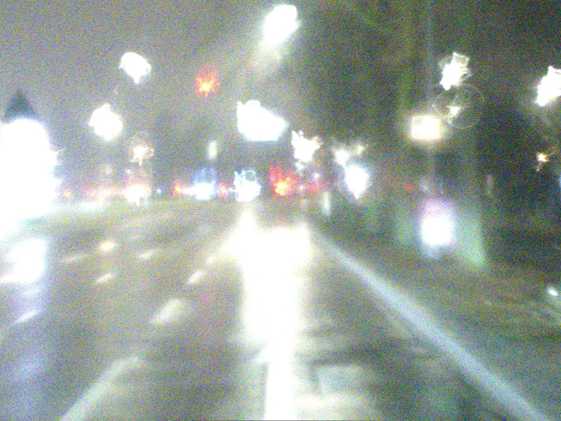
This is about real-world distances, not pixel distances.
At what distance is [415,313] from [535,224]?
24.8 meters

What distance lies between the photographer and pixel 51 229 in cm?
4073

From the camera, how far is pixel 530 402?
8165mm

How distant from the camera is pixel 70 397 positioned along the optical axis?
909 centimetres

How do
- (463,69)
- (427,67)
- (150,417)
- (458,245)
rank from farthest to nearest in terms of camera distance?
(427,67) > (458,245) > (463,69) > (150,417)

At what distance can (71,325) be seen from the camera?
13.7 meters

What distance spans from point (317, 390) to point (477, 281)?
837 cm

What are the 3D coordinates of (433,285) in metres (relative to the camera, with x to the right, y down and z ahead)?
(2.19, 1.06, 17.24)

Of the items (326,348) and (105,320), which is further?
(105,320)

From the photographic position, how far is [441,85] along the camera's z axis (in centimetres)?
2327

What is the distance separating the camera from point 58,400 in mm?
8844

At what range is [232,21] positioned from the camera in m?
39.9

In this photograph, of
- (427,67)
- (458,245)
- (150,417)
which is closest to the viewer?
(150,417)

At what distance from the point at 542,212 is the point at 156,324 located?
2684 cm

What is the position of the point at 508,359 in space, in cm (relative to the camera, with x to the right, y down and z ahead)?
(188, 122, 995)

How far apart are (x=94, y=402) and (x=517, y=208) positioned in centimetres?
3396

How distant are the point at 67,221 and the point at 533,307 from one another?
36.9 m

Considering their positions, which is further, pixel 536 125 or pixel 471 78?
pixel 536 125

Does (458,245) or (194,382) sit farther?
(458,245)

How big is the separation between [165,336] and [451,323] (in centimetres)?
307

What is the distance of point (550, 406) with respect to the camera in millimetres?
8003

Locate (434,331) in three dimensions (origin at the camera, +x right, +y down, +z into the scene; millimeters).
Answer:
(1658, 1288, 12936)

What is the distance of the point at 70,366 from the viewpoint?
35.0 feet
